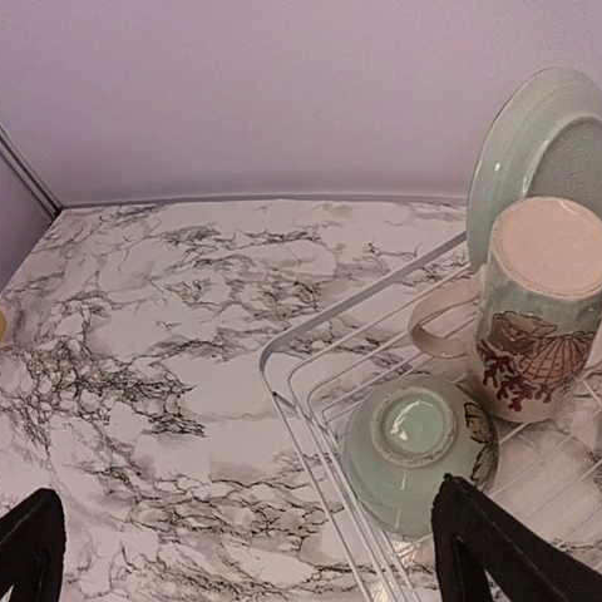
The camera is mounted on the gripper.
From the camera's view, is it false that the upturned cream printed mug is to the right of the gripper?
No
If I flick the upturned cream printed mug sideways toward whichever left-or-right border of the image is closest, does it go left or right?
Right
